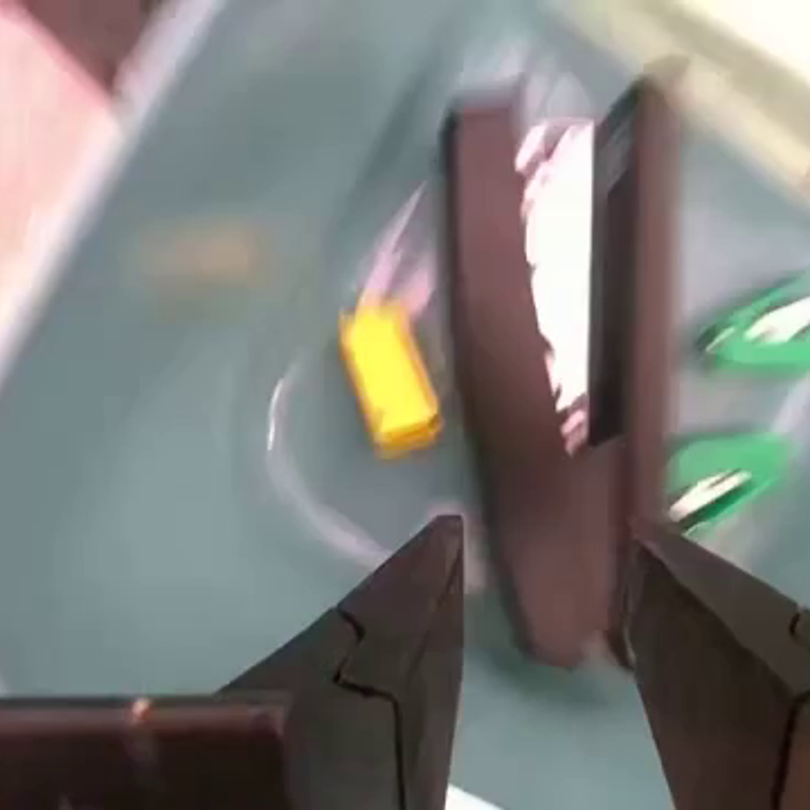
The separation between the fingertips and the small yellow block at (390, 383) measures 8.4cm.
